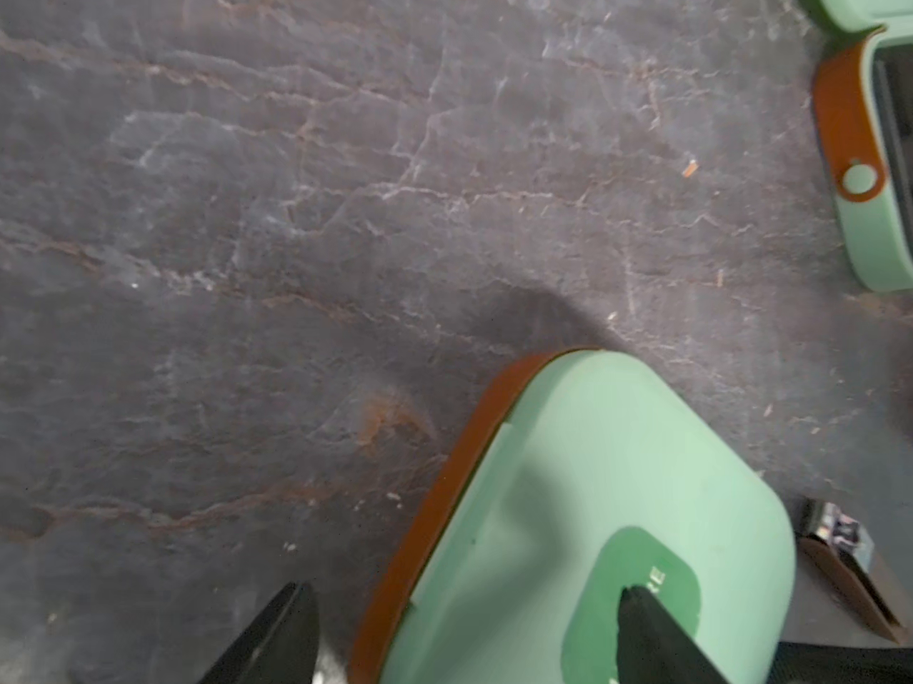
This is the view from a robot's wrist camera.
Question: How far in front of the tool tip does the mint green case at 611,494 sit along the gripper's pointing direction, ignoring sideways offset? Tell me briefly.
Answer: 2.4 cm forward.

Question: How much lateral travel brings the tool tip in line with the mint green case at 611,494? Tell me briefly.
Answer: Approximately 3.5 cm to the right.

